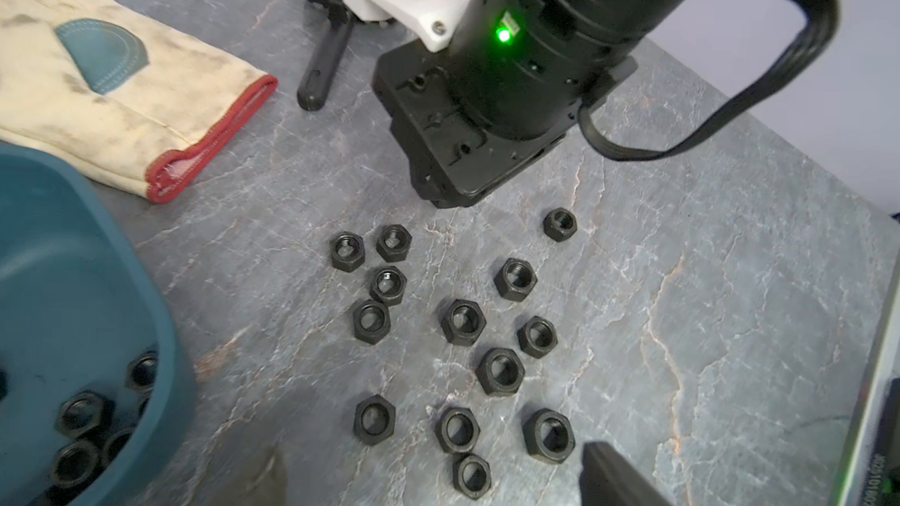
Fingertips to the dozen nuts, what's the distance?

About 15 cm from the dozen nuts.

